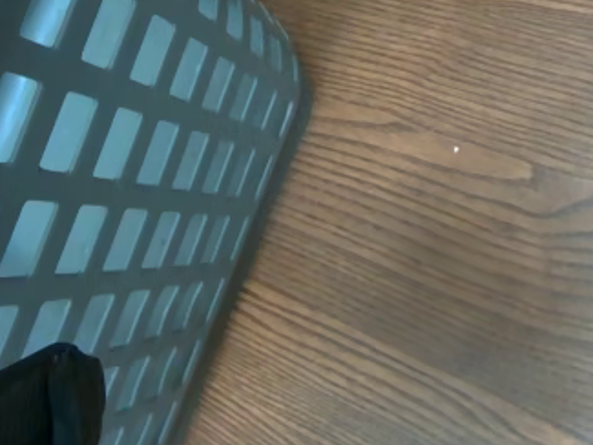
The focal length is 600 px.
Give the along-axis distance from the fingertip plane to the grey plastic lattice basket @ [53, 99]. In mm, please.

100 mm

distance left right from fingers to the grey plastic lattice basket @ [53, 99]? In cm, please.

left by 9.8 cm

